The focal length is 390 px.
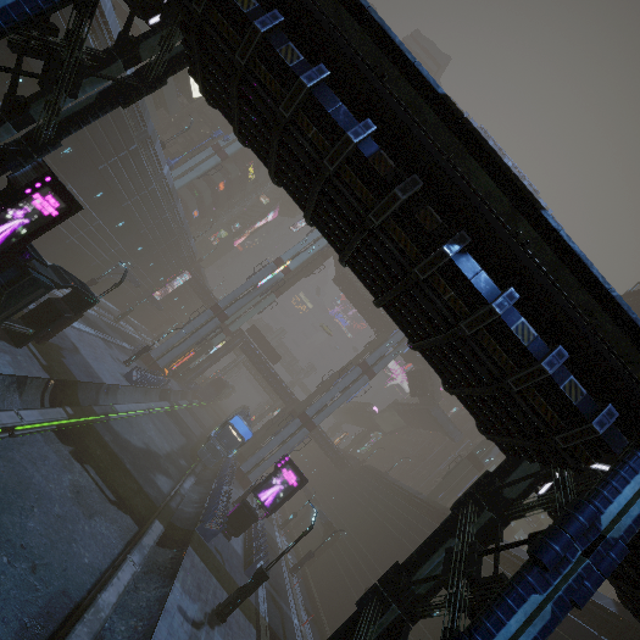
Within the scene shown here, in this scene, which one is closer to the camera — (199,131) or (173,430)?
(173,430)

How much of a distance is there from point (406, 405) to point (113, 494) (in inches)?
2302

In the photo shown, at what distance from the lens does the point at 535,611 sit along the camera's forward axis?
6.32m

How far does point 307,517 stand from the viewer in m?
52.7

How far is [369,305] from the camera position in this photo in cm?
6021

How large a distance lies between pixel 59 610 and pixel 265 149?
43.2 feet

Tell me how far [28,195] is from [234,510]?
2015 centimetres

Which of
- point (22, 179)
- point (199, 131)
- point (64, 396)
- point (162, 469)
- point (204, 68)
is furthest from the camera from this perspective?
point (199, 131)

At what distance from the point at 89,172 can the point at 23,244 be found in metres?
21.3

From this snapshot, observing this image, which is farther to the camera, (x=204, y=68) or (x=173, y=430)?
(x=173, y=430)

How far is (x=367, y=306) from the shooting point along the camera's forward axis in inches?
2372

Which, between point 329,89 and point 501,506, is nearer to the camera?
point 329,89

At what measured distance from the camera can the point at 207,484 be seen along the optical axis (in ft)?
99.6

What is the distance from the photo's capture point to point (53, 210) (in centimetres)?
1207

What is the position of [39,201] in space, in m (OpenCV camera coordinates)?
(-8.46, -3.54, 11.42)

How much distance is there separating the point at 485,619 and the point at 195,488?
1046 inches

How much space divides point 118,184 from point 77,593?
31.2 m

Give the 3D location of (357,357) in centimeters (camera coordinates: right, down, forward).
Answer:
(518, 546, 5561)

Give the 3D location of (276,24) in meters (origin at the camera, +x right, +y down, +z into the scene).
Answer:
(-0.84, -5.42, 7.40)

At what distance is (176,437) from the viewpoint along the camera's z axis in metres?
35.4

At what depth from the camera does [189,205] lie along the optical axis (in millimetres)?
64170

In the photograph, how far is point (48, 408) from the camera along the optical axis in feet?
51.3

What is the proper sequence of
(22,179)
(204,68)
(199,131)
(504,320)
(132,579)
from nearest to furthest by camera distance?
(504,320)
(204,68)
(22,179)
(132,579)
(199,131)
